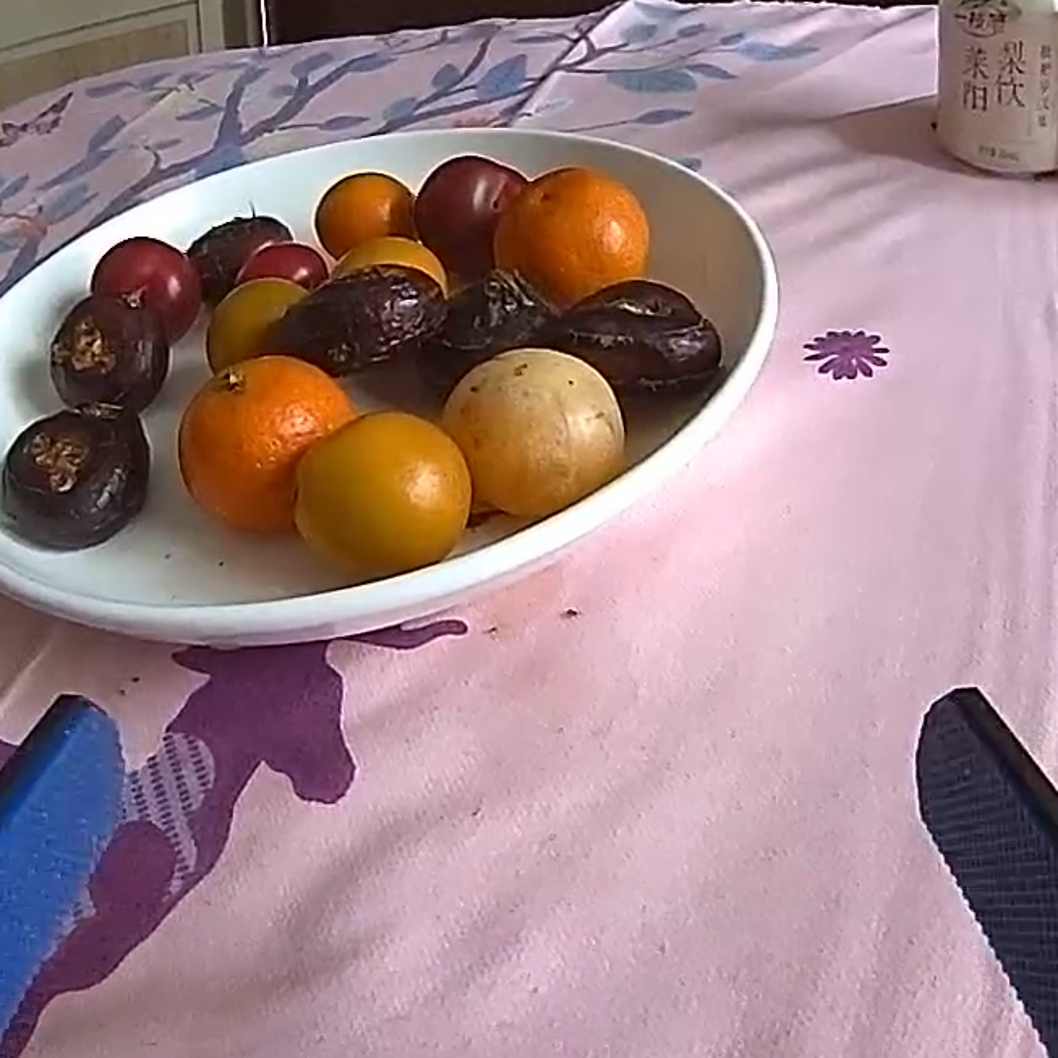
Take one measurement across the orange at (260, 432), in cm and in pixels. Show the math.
True size ≈ 4.3 cm
Edges: (214, 520), (299, 361)
Size in pixels = √((299 - 214)² + (520 - 361)²) = 180 px
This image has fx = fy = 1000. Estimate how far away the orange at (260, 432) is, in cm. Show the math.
Depth = focal length · true size / size in pixels = 1000 · 4.3 / 180 = 23.9 cm
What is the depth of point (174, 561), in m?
0.237
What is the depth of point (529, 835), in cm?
17.9
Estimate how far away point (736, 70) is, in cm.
48.2
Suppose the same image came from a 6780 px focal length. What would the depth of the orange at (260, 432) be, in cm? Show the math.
Depth = focal length · true size / size in pixels = 6780 · 4.3 / 180 = 162.0 cm
